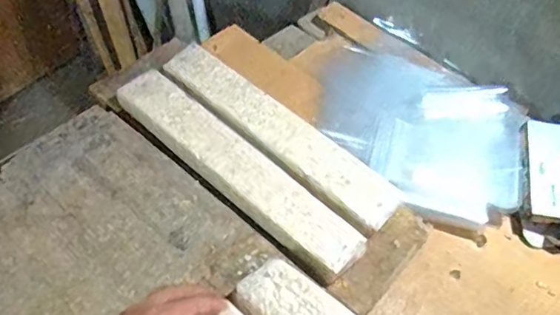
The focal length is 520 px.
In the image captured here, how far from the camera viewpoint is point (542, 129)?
0.703 metres

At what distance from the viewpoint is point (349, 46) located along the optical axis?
0.888 meters

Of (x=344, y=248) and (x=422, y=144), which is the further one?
(x=422, y=144)

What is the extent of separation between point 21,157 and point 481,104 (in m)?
0.632

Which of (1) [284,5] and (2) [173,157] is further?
(1) [284,5]

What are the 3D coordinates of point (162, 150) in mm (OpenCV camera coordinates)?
(-148, -9, 655)

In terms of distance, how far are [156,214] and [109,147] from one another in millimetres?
115

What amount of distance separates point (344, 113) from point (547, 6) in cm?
30.9

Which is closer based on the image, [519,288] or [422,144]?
[519,288]

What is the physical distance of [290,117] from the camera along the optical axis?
2.272 feet

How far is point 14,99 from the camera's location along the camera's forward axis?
198.6 centimetres

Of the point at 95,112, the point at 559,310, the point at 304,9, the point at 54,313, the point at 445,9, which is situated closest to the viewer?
the point at 54,313

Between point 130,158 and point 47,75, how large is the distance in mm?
1600

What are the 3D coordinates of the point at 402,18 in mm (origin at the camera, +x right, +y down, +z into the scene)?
(210, -238, 893)

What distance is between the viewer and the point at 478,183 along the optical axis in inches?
26.90

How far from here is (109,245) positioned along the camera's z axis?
585mm

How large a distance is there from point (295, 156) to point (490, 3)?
1.250 ft

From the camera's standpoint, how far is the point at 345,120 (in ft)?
2.502

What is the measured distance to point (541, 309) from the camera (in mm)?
631

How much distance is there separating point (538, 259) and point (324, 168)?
0.973ft

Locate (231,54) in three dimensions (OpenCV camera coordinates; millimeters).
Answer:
(-77, -165, 831)

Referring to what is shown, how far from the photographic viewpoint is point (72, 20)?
1946mm

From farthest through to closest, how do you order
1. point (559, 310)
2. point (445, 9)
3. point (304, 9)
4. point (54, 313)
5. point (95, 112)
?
point (304, 9)
point (445, 9)
point (95, 112)
point (559, 310)
point (54, 313)
